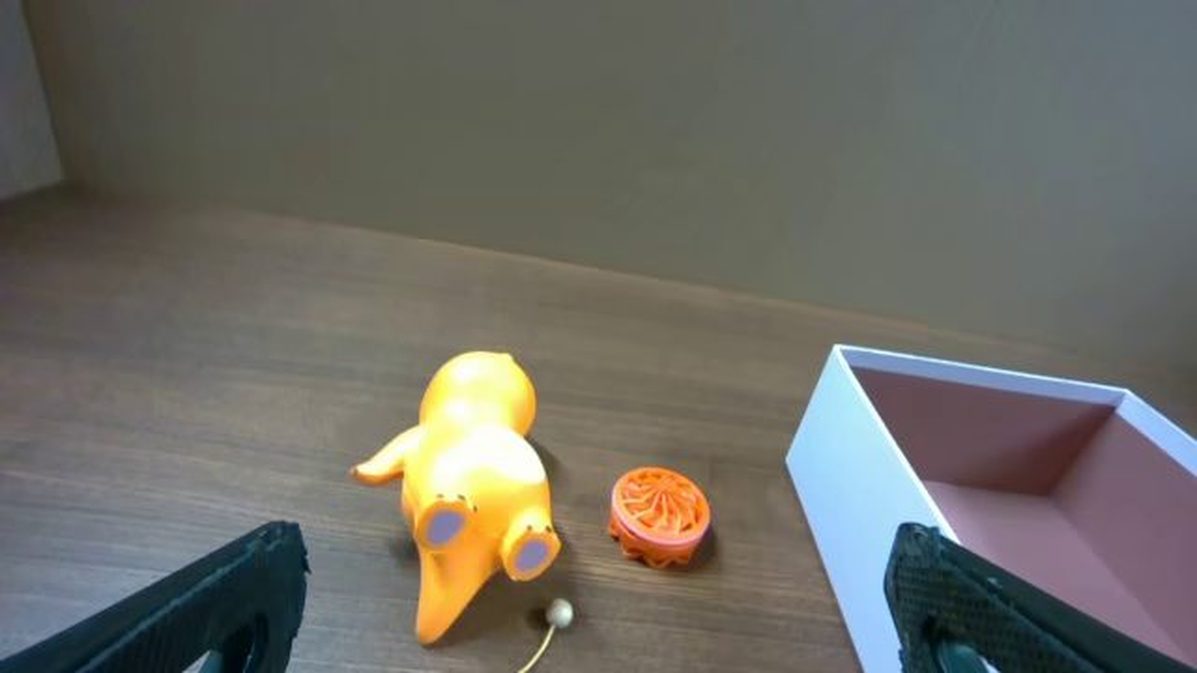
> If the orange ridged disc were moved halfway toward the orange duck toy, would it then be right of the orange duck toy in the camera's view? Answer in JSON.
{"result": "yes"}
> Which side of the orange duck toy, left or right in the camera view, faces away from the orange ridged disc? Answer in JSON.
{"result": "left"}
